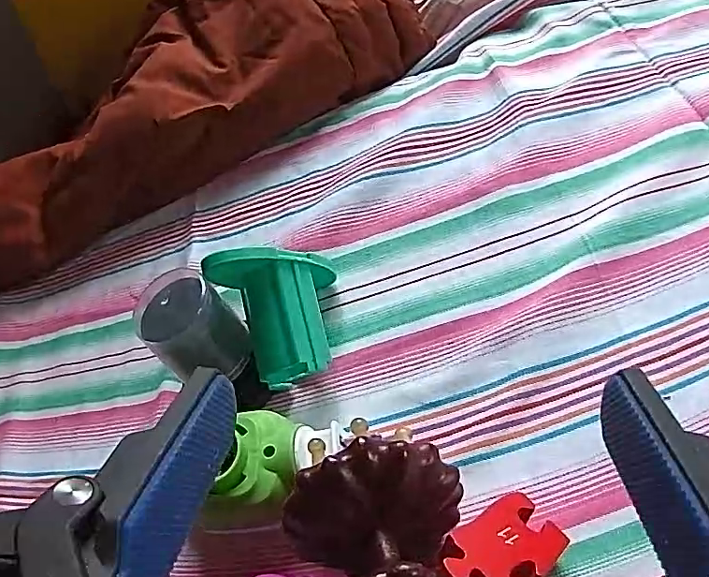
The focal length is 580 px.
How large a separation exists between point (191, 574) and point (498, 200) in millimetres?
241

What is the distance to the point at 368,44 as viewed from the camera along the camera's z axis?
39.7 cm

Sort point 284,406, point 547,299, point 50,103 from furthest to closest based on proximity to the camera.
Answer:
1. point 50,103
2. point 284,406
3. point 547,299

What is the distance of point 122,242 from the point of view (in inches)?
15.74

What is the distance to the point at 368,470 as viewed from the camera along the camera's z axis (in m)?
0.18

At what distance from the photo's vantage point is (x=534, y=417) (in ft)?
0.73

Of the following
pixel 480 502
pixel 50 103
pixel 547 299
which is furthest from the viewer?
pixel 50 103

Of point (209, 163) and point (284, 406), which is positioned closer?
point (284, 406)

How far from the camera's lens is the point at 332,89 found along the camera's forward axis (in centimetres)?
39.5

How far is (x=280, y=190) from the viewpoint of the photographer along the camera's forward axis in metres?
0.37

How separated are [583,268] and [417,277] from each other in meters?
0.08

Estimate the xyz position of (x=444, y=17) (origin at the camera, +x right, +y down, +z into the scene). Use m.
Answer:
(0.073, -0.224, 0.436)

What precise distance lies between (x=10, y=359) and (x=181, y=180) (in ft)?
0.61

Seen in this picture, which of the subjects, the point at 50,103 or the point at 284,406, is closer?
the point at 284,406

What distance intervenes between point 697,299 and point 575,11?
0.26 meters

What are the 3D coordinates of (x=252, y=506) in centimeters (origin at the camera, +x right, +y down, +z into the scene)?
(-4.1, 8.6, 21.3)

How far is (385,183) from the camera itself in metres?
0.33

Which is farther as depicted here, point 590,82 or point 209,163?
point 209,163

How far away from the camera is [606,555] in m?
0.18

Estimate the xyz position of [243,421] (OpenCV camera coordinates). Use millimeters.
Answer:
(-47, 56, 233)

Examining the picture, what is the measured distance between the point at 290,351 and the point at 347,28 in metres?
0.26

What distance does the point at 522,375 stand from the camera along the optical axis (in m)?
0.23

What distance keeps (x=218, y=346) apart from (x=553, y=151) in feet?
0.67
